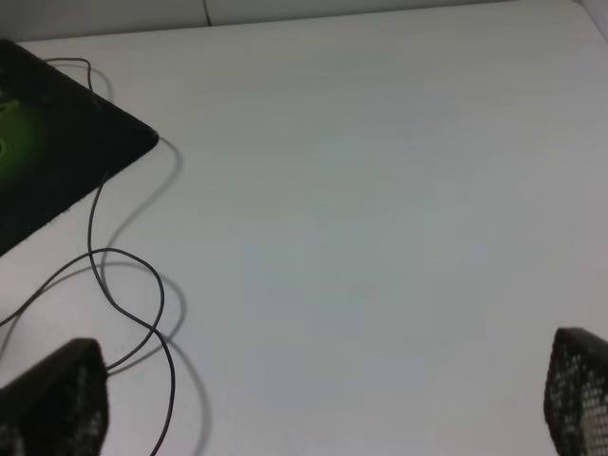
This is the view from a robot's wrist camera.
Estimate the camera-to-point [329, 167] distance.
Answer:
0.52 m
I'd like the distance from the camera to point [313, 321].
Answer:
0.42 m
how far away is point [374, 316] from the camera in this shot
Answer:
0.42 m
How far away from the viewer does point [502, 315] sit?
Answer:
0.42 m
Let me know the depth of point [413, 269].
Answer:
0.44 m
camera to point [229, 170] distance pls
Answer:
0.52 m
